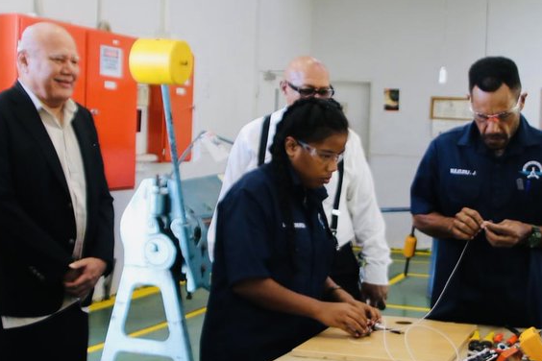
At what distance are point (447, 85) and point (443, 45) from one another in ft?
1.54

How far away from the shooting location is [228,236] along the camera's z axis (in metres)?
2.30

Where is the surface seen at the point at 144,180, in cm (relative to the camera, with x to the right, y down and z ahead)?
(-63, 0, 429)

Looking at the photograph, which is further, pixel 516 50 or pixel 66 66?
pixel 516 50

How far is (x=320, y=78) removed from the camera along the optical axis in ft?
11.9

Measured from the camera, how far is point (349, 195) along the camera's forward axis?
365 cm

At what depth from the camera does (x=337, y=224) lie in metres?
3.56

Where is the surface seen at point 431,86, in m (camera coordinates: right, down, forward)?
(1.84, -1.07, 9.61)

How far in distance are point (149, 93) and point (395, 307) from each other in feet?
8.54

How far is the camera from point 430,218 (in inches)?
115

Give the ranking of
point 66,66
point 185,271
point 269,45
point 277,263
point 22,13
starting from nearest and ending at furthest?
point 277,263
point 66,66
point 185,271
point 22,13
point 269,45

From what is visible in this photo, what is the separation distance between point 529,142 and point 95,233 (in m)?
1.53

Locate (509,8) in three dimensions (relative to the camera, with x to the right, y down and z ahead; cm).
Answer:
(267, -193, 933)

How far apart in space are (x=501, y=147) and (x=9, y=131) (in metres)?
1.64

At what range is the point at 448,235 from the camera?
286cm

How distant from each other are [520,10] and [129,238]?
6.36 meters

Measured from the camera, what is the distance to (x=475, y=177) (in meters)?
2.95

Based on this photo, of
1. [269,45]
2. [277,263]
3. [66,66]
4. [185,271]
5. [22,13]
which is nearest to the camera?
[277,263]

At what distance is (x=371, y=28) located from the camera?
9885mm

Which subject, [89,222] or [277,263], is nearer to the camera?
[277,263]

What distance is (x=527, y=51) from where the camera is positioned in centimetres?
927

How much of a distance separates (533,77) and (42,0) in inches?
223

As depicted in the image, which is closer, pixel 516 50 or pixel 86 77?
pixel 86 77
